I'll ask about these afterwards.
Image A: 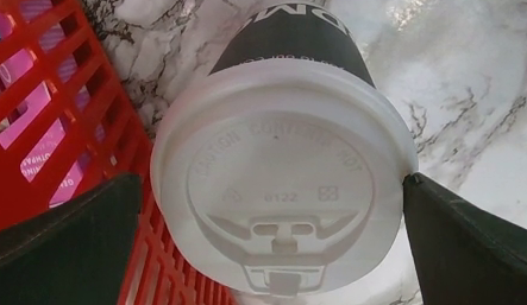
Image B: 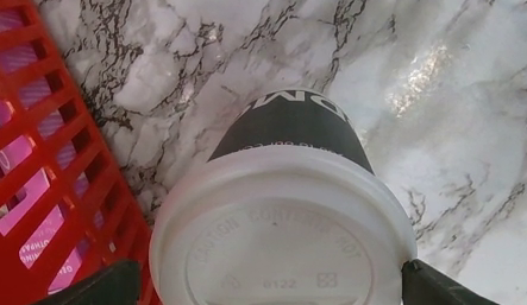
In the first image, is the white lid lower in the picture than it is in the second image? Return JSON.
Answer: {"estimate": "no"}
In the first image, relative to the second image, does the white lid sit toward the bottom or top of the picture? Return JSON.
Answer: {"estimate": "top"}
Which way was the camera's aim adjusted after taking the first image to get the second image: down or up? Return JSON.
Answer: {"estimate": "up"}
